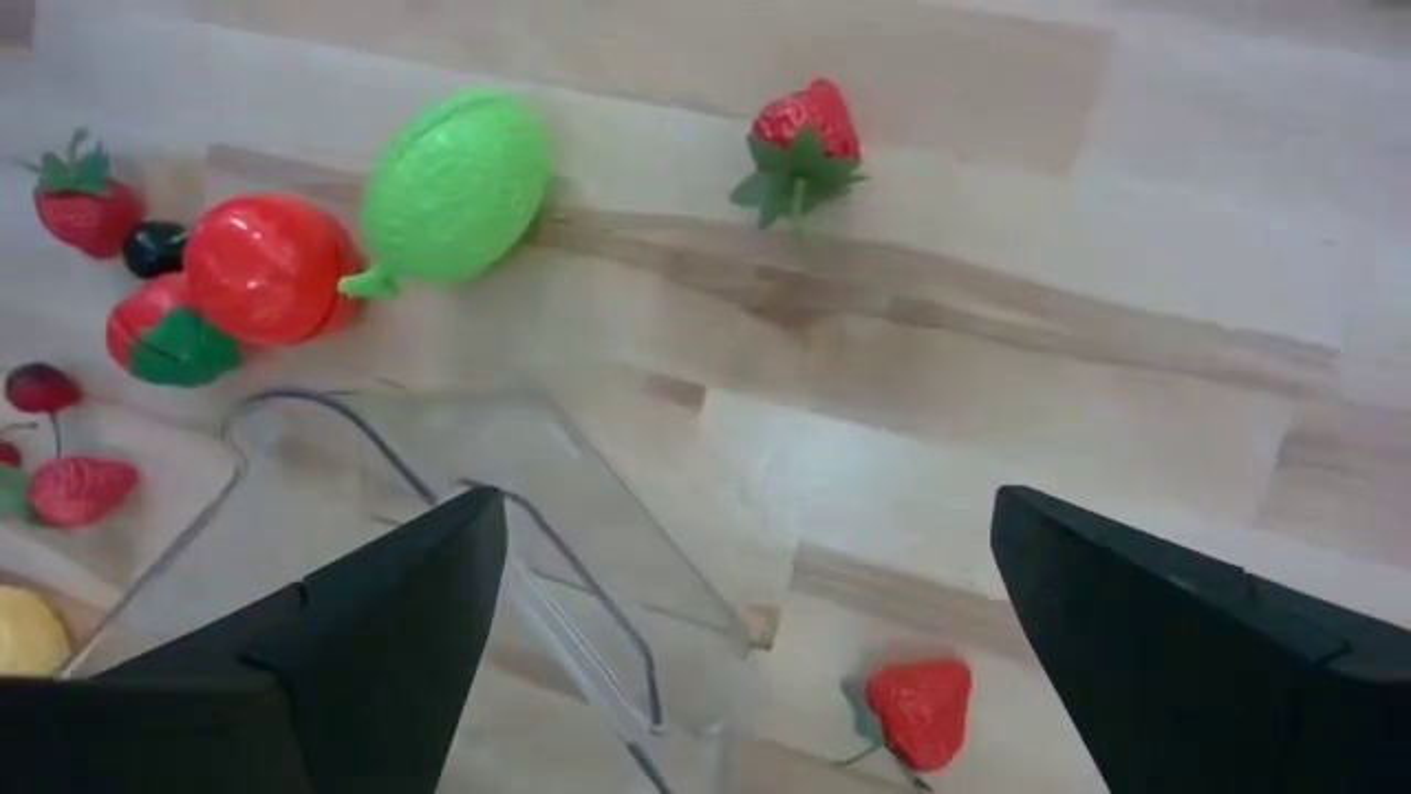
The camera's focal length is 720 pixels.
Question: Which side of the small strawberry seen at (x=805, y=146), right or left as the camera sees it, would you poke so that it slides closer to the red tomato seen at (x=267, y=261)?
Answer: Right.

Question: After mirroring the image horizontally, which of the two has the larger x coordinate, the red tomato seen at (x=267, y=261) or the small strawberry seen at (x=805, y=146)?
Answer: The red tomato.

